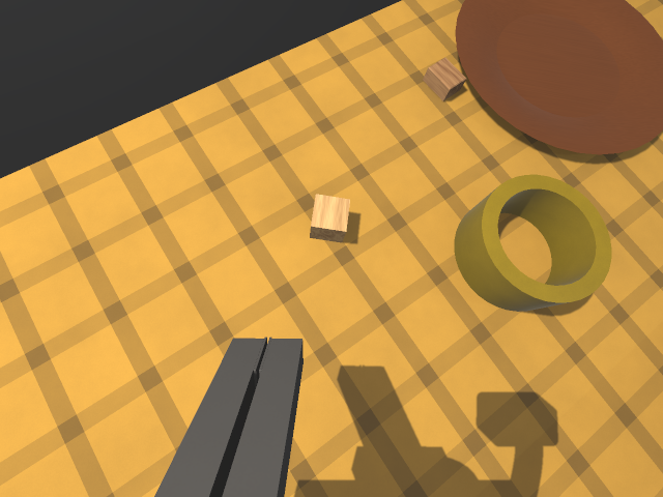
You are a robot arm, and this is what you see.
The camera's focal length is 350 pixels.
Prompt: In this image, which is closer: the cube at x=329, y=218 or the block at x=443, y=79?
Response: Closer: the cube

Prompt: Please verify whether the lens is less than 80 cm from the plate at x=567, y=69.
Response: yes

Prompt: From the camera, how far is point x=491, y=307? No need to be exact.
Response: Point x=491, y=307 sits about 29 cm away.

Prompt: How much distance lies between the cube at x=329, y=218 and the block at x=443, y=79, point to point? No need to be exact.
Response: Just about 19 cm.

